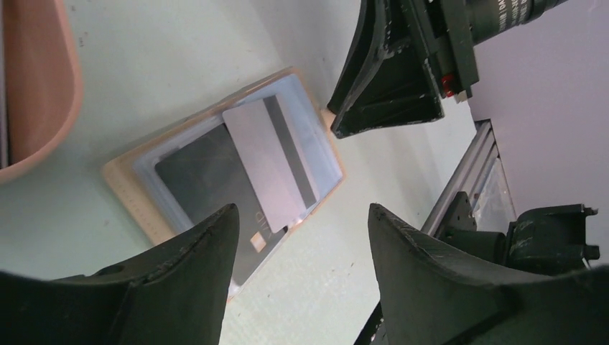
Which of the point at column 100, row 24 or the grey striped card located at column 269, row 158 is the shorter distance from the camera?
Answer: The point at column 100, row 24
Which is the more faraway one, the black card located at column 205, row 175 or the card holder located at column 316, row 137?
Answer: The card holder
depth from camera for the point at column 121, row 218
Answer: 0.155 metres
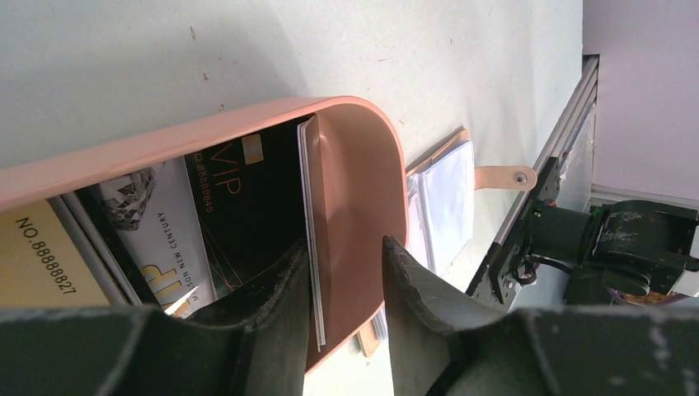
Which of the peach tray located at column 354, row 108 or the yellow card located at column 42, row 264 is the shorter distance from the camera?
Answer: The yellow card
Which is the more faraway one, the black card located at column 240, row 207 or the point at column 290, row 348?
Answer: The black card located at column 240, row 207
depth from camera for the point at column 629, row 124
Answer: 0.593 metres
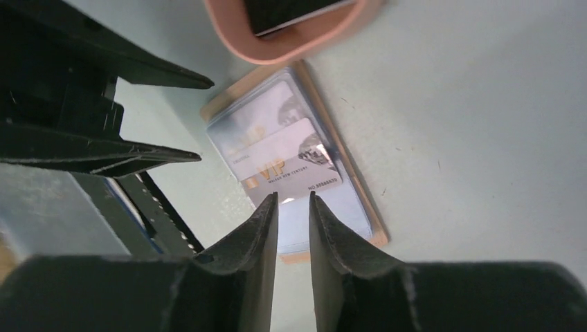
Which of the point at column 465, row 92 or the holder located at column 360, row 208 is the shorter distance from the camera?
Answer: The point at column 465, row 92
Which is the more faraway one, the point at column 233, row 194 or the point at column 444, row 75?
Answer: The point at column 233, row 194
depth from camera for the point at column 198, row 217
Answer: 0.316 metres
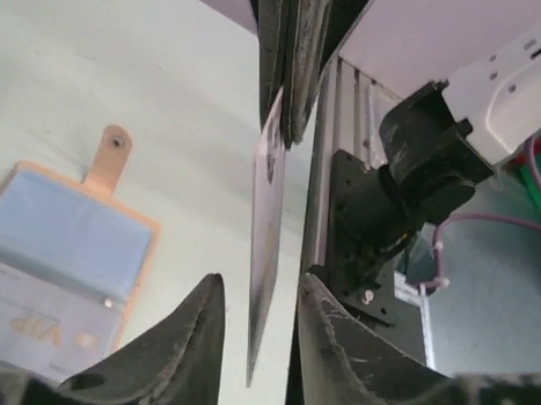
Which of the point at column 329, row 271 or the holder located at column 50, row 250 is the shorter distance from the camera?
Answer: The holder located at column 50, row 250
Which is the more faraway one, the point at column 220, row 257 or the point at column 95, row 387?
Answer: The point at column 220, row 257
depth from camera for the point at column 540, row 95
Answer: 0.347 metres
